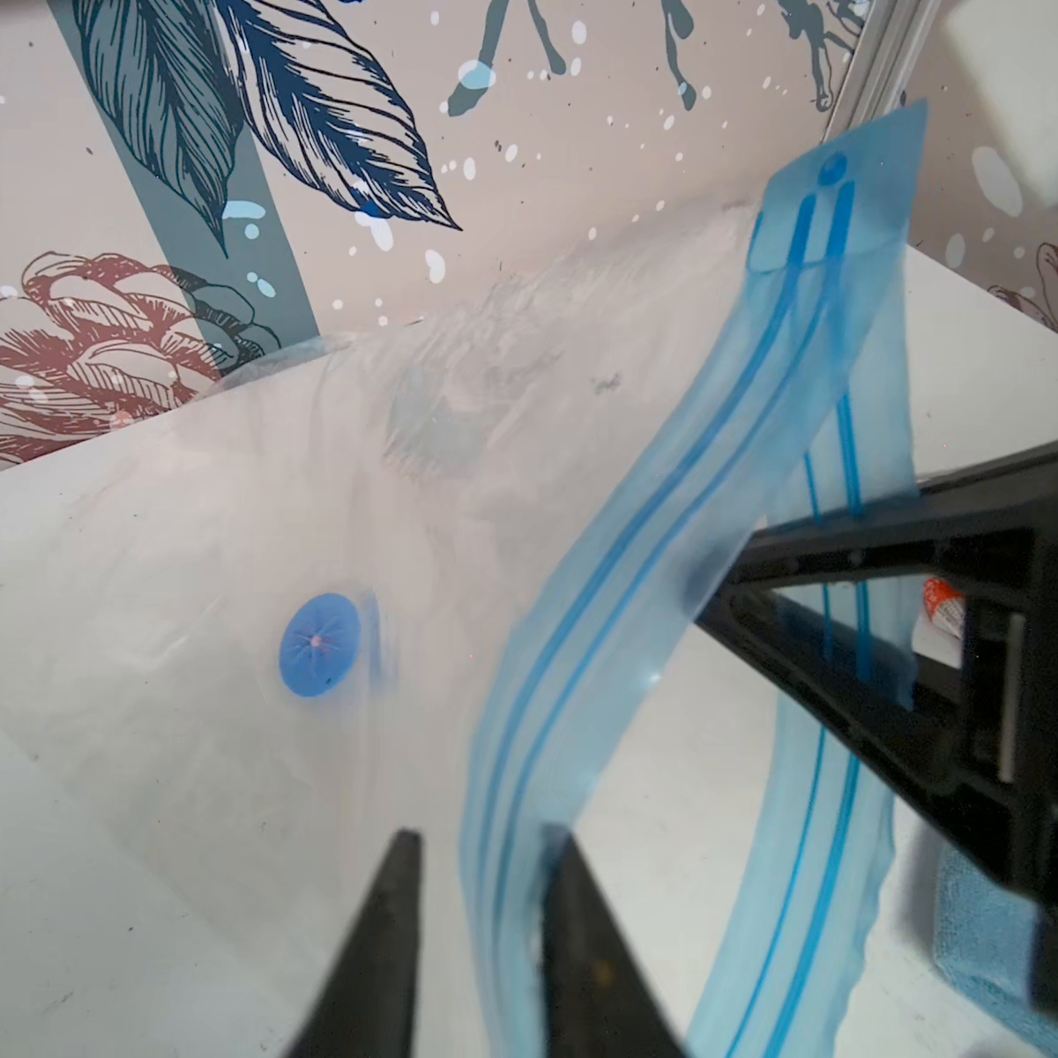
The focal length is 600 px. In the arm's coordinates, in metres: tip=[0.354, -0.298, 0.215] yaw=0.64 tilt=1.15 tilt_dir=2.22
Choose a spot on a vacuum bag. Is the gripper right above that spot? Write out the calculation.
Vacuum bag: at (184, 596)
Going straight down, the gripper lands at: (492, 967)
Offset right in the picture ≈ -0.185 m
Offset up in the picture ≈ 0.175 m
Picture right, in the arm's axes = (cos(yaw), sin(yaw)) = (cos(0.64), sin(0.64)) = (0.802, 0.597)
Picture up, in the arm's axes = (-sin(yaw), cos(yaw)) = (-0.597, 0.802)
Move = offset right × picture right + offset up × picture up = -0.185 × (0.802, 0.597) + 0.175 × (-0.597, 0.802) = (-0.253, 0.030) m
Goal = tip + move = (0.354, -0.298) + (-0.253, 0.030) = (0.101, -0.268) m
Distance to move = √((-0.253)² + 0.030²) = 0.255 m
Lined up (within 0.02 m)? 0.255 ≥ 0.02, so no
